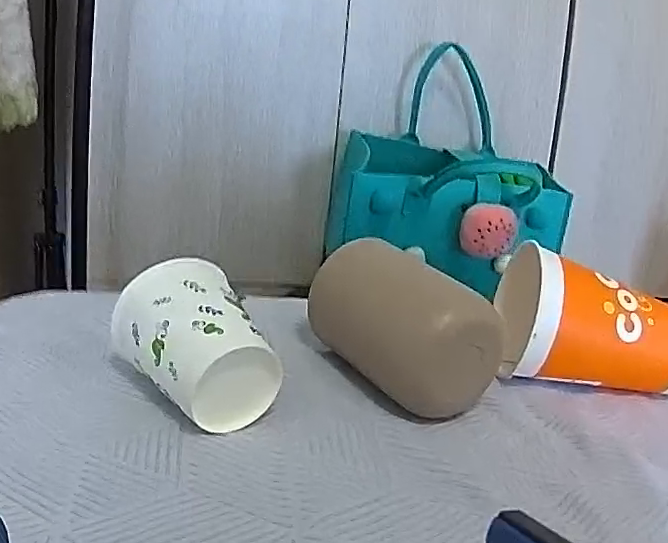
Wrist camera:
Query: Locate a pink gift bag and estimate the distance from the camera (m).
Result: not in view
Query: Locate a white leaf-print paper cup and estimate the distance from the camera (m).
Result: (x=194, y=357), 0.345 m
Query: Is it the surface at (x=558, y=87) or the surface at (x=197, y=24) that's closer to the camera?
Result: the surface at (x=197, y=24)
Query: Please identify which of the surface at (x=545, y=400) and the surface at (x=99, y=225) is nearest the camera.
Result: the surface at (x=545, y=400)
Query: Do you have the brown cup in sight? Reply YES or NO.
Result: YES
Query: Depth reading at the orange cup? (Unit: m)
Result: approx. 0.440 m
